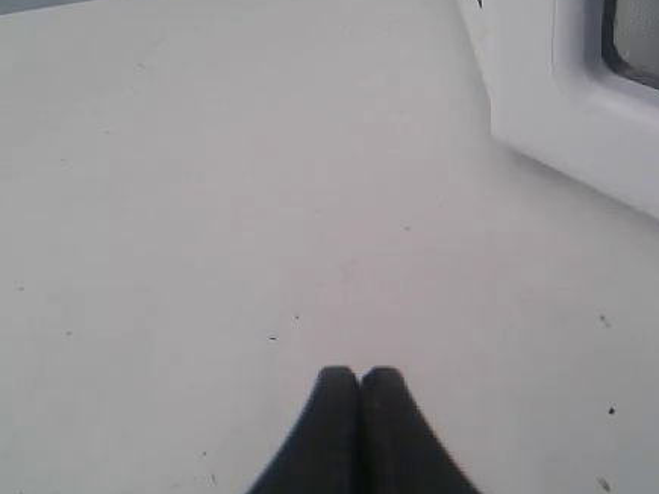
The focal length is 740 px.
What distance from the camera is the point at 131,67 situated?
1.600 feet

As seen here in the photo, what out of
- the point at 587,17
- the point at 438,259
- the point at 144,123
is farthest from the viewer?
the point at 144,123

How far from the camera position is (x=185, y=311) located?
1.059ft

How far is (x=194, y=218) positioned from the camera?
363mm

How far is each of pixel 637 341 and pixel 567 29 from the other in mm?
118

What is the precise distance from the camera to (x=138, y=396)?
30.1 cm

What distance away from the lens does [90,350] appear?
0.318m

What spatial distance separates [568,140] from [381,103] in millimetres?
131

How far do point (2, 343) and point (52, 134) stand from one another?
0.515 ft

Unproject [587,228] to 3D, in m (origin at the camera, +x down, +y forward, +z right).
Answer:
(-0.008, 0.315, 0.109)

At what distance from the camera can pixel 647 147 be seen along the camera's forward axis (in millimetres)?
276

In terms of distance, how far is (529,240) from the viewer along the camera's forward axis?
31.7cm

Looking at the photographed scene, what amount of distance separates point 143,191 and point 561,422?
0.761 ft

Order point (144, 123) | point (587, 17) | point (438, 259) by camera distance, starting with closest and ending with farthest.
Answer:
point (587, 17) < point (438, 259) < point (144, 123)

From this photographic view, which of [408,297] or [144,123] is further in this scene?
[144,123]

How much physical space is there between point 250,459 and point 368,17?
0.313 metres

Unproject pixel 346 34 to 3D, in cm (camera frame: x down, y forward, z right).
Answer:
(-13.6, 47.2, 1.1)

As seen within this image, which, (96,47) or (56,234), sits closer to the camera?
(56,234)

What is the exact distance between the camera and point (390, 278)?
31.6 cm

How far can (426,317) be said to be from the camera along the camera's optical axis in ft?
0.982

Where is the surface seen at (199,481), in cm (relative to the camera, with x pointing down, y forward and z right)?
(8.5, 27.8, -4.7)

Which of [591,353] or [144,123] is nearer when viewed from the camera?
[591,353]

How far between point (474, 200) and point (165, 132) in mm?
186
